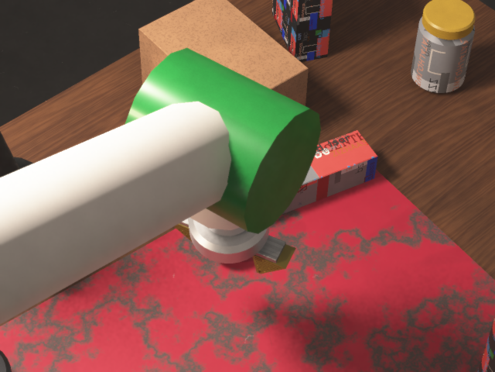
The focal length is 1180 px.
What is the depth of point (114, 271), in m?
1.153
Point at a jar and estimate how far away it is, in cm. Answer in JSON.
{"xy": [443, 46], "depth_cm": 126.4}
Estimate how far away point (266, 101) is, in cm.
84.9
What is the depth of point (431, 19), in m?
1.260
